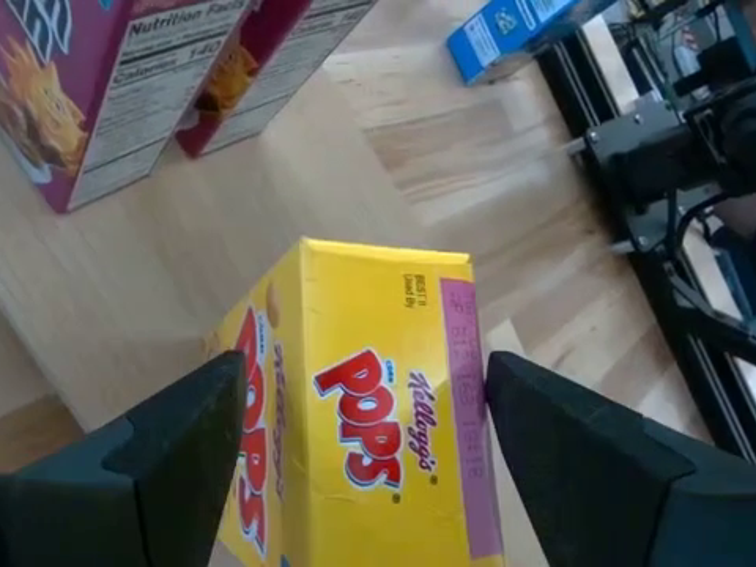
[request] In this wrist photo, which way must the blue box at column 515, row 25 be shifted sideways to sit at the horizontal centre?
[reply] left
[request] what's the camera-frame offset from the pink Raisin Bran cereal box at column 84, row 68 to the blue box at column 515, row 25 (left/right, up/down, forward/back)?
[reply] 20.0 centimeters to the right, 14.2 centimeters up, 25.5 centimeters forward
